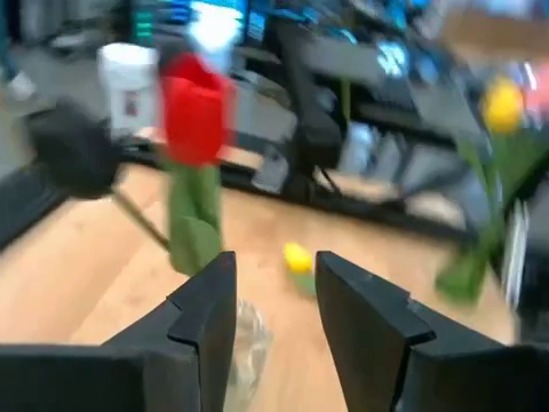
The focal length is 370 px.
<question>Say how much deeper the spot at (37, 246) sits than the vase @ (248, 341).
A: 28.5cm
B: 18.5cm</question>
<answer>B</answer>
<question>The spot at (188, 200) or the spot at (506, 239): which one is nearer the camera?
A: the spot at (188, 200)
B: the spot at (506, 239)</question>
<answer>A</answer>
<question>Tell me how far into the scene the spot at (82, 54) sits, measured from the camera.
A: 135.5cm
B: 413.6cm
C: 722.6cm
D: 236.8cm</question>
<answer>B</answer>
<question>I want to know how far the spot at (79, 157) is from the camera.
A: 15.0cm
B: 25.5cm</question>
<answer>A</answer>
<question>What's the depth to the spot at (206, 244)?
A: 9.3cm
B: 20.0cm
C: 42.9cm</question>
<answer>B</answer>
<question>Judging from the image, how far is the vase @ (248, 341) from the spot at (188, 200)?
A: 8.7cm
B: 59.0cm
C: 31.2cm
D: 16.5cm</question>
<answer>D</answer>
